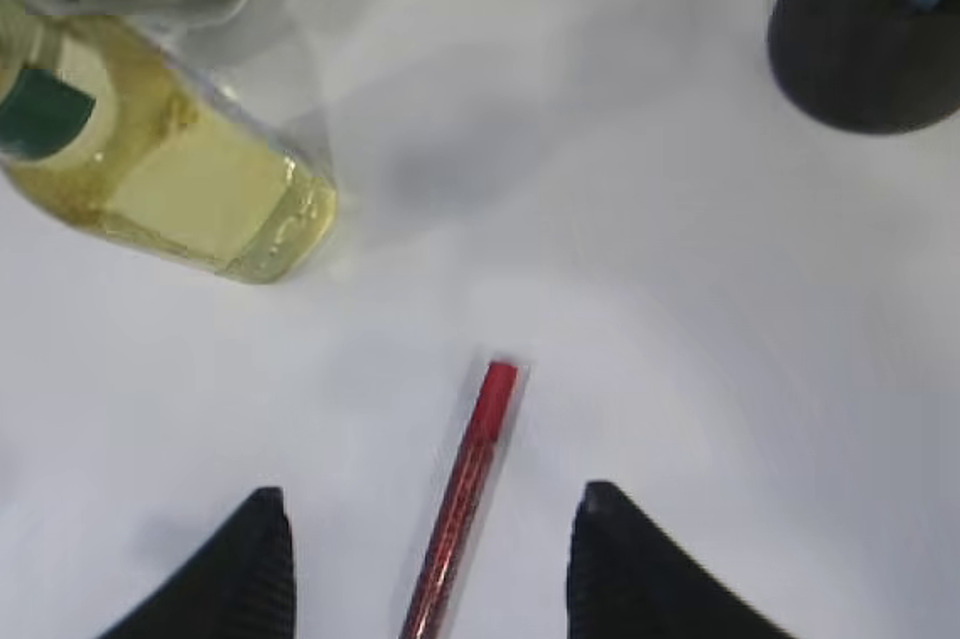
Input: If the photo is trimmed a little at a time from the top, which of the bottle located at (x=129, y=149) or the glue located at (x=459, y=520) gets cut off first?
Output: the bottle
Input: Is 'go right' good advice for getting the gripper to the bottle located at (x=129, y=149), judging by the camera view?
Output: no
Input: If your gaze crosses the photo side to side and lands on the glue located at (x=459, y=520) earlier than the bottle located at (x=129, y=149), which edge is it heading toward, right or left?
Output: left
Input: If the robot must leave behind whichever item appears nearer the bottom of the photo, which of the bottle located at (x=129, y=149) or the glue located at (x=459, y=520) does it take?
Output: the bottle
